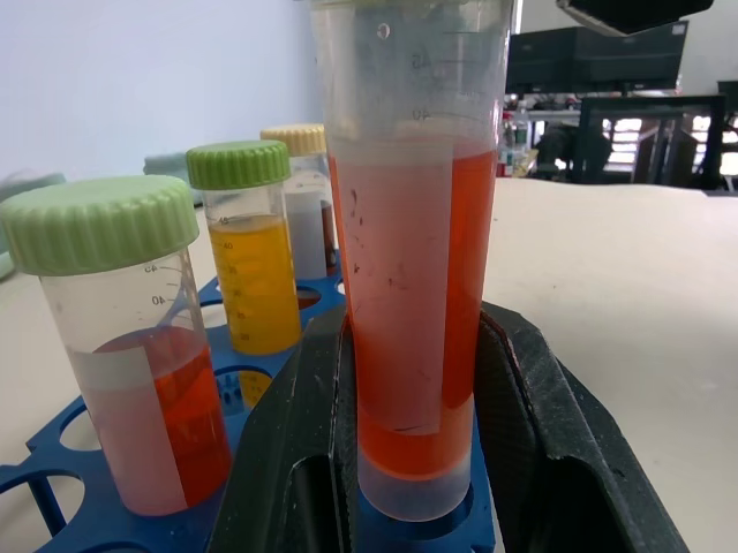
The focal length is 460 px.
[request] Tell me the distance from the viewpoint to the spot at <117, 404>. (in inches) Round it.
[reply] Depth: 4in.
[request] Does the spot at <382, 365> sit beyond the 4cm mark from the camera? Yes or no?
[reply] yes
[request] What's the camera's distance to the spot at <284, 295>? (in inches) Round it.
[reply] 7in or so.
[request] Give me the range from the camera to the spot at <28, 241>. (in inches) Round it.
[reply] The camera is 3in from the spot at <28, 241>.
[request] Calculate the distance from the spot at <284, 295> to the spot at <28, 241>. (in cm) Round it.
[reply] About 10cm apart.
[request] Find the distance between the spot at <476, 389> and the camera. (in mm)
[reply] Roughly 91mm.
